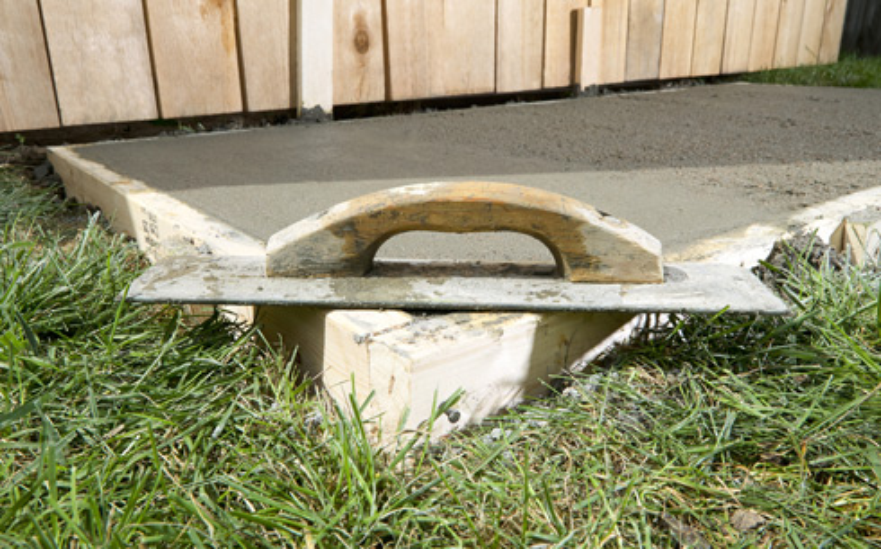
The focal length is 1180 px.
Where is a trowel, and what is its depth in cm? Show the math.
Pixel: (452, 285)
Endpoints: (150, 269), (786, 306)
Span in pixels = √((786 - 150)² + (306 - 269)²) = 637 px
Actual span ≈ 38.9 cm
Depth = focal length × actual span / span in pixels = 1180 × 38.9 / 637 = 72.1 cm
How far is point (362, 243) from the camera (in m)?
0.72
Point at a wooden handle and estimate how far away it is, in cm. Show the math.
Pixel: (464, 211)
Endpoints: (277, 233), (658, 243)
Span in pixels = √((658 - 277)² + (243 - 233)²) = 381 px
Actual span ≈ 23.1 cm
Depth = focal length × actual span / span in pixels = 1180 × 23.1 / 381 = 71.5 cm
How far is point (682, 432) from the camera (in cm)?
68.1
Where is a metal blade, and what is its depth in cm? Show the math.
Pixel: (452, 290)
Endpoints: (133, 285), (786, 306)
Span in pixels = √((786 - 133)² + (306 - 285)²) = 653 px
Actual span ≈ 40.0 cm
Depth = focal length × actual span / span in pixels = 1180 × 40.0 / 653 = 72.3 cm
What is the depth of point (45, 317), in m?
0.77
